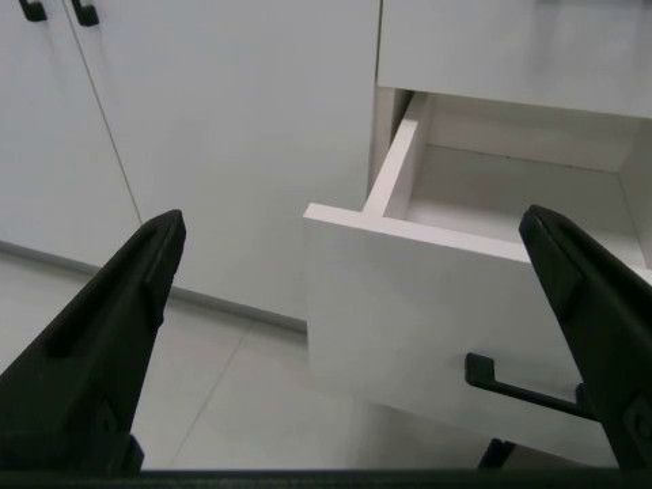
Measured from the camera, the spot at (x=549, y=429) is 0.373m away.
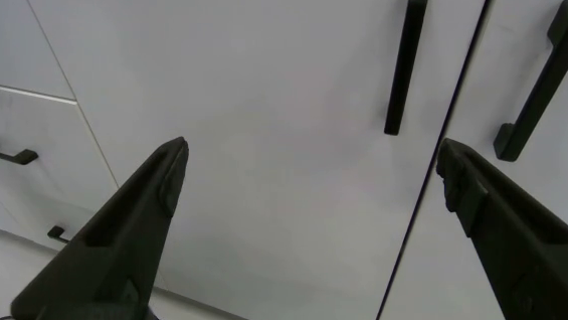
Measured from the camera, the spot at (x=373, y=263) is 0.373m away.
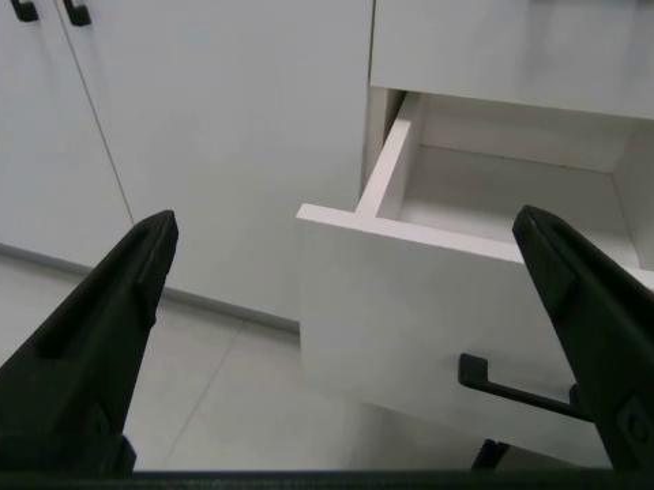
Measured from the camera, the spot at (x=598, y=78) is 0.414m away.
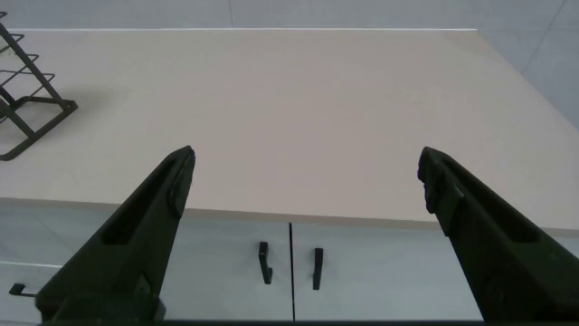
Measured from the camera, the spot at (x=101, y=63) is 0.625m away.
